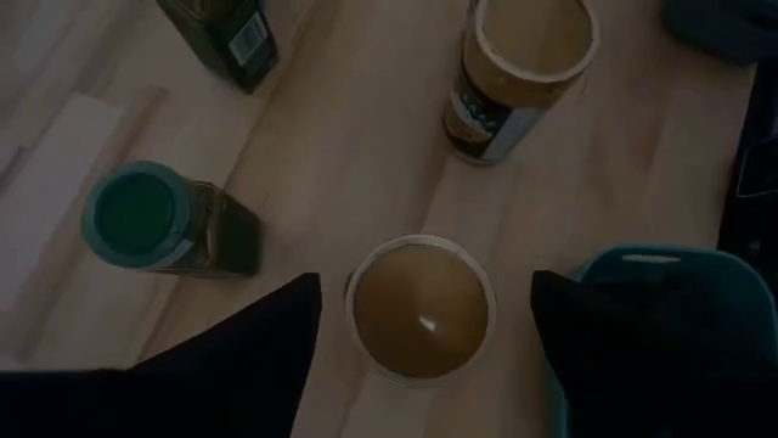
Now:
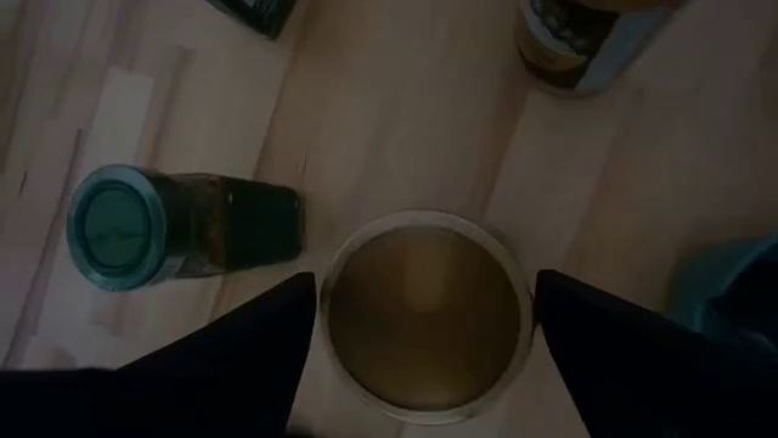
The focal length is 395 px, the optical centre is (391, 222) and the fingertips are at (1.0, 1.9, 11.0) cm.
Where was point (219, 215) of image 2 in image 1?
[217, 219]
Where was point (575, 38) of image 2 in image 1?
[487, 120]
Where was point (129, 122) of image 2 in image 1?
[87, 144]
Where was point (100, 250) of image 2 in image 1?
[117, 230]
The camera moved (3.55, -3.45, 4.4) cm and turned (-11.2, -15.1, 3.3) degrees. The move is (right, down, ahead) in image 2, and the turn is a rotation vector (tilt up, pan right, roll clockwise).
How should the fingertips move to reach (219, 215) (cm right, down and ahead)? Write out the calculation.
In image 1: (217, 219)
Lens distortion: small
With the camera's turn undone = (217, 219) rotated by (11.2, 15.1, -3.3) degrees = (327, 150)
Shift in x = 327 - 219 = 108 px
Pixels from centre = 327 - 391 = -64 px
Depth = (focal length · move right - pixels from centre · move ahead) / shift = (395 · 3.55 - (-64) · 4.4) / 108 = (1402.25 - (-281.6)) / 108 = 1683.85 / 108 = 15.6 cm
Right of the camera = (x - centre x) · depth / focal length = (219 - 391) · 15.6 / 395 = -6.8 cm
Down from the camera = (y - centre y) · depth / focal length = (215 - 222) · 15.6 / 395 = -0.3 cm
Offset = (right, down, depth) - fingertips = (-6.8, -0.3, 15.6) - (1.0, 1.9, 11.0) = (-7.8, -2.2, 4.6) cm
Is that point where the fingertips would close? no
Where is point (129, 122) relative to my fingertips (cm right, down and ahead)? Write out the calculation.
In image 1: (87, 144)
Lens distortion: small
With the camera's turn undone = (87, 144) rotated by (11.2, 15.1, -3.3) degrees = (212, 91)
Shift in x = 212 - 129 = 83 px
Pixels from centre = 212 - 391 = -179 px
Depth = (focal length · move right - pixels from centre · move ahead) / shift = (395 · 3.55 - (-179) · 4.4) / 83 = (1402.25 - (-787.6)) / 83 = 2189.85 / 83 = 26.4 cm
Right of the camera ≈ -17.8 cm
Down from the camera ≈ -6.8 cm
Offset = (right, down, depth) - fingertips = (-17.8, -6.8, 26.4) - (1.0, 1.9, 11.0) = (-18.8, -8.7, 15.4) cm
Is that point where the fingertips would close? no
